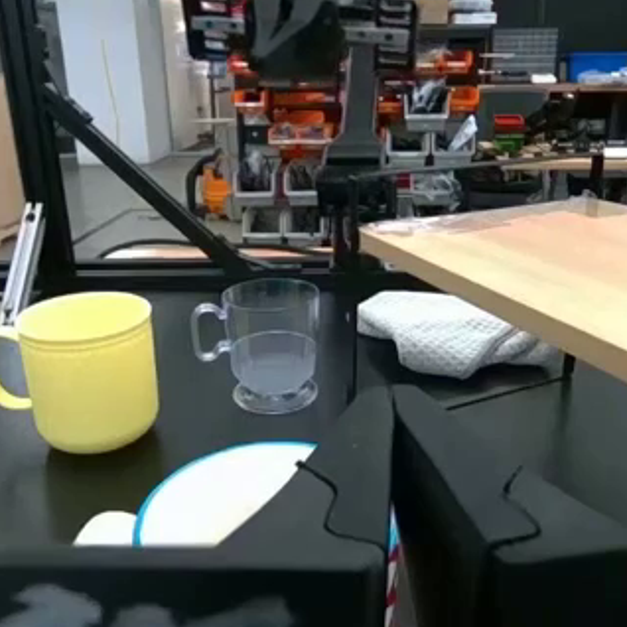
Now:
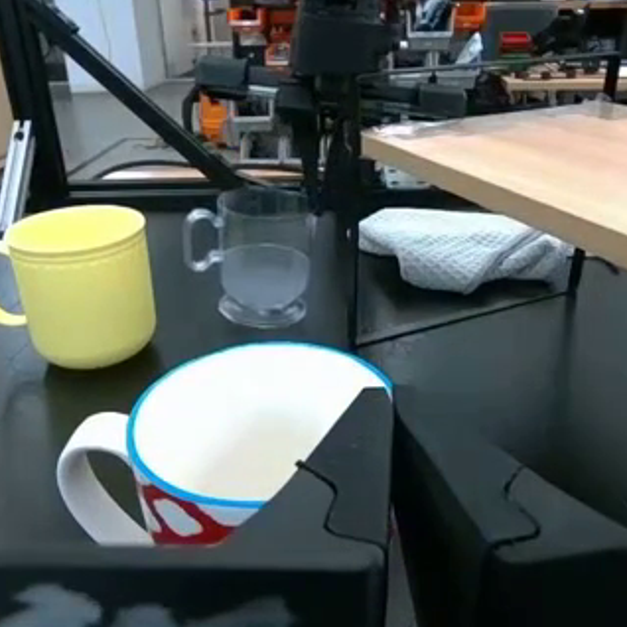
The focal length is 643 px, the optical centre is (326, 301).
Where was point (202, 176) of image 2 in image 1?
[204, 256]
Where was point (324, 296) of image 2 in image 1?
[327, 380]
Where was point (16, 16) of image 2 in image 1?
[34, 107]
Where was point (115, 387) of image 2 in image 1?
[118, 475]
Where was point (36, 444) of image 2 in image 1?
[36, 528]
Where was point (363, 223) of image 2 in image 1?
[362, 307]
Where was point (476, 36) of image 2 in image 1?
[470, 118]
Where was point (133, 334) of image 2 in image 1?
[137, 418]
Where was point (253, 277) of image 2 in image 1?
[262, 364]
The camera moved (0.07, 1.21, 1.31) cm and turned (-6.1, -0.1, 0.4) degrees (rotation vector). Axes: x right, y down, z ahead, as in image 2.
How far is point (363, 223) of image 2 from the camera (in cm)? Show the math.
Match in image 1: (362, 307)
Lens distortion: small
With the camera's turn undone = (362, 307) rotated by (6.1, 0.1, -0.4) degrees = (363, 238)
Disparity in y = 238 − 223 = 15 px
Pixels from centre = 238 − 301 = -63 px
Depth = (focal length × move down − pixels from centre × move ahead) ÷ disparity = (643 × 1.21 − (-63) × 1.31) ÷ 15 = (778.03 − (-82.53)) ÷ 15 = 860.56 ÷ 15 = 57.4 cm
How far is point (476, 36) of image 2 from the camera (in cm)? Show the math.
Match in image 1: (470, 118)
Lens distortion: small
With the camera's turn undone = (470, 118) rotated by (6.1, 0.1, -0.4) degrees = (475, 40)
Disparity in y = 40 − 36 = 4 px, too small to triangulate
Depth by eye ≈ 203.3 cm
